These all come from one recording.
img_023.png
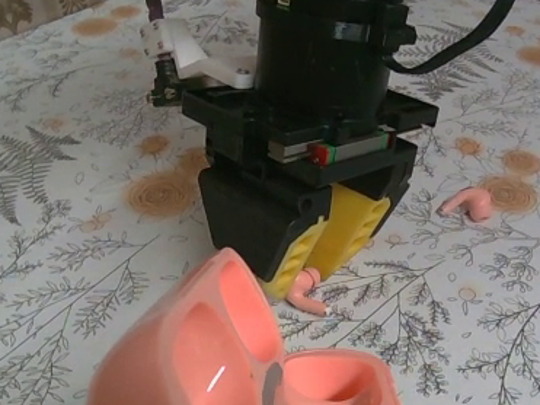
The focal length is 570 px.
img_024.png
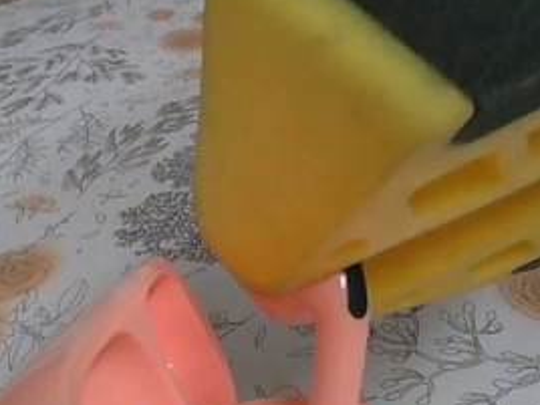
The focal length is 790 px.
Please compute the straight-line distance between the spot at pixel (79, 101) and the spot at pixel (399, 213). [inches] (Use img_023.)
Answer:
Estimated: 10.4 inches.
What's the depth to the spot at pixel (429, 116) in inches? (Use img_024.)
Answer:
Around 2.5 inches.
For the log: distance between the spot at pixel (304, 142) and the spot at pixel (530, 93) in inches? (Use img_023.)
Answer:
Roughly 12.5 inches in a straight line.
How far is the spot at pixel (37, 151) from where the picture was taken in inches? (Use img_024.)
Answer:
Approximately 15.4 inches.
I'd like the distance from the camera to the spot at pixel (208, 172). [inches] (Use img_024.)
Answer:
It's roughly 3.5 inches from the lens.
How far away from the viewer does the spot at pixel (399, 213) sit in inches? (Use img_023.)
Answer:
About 13.6 inches.
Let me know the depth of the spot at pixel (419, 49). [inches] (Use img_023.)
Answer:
Maybe 20.5 inches.
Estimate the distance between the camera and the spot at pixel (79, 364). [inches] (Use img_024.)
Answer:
Around 2.4 inches.
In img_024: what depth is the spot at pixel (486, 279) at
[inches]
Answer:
Looks like 4.5 inches.
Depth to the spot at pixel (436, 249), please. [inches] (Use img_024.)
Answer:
The spot at pixel (436, 249) sits about 4.2 inches away.
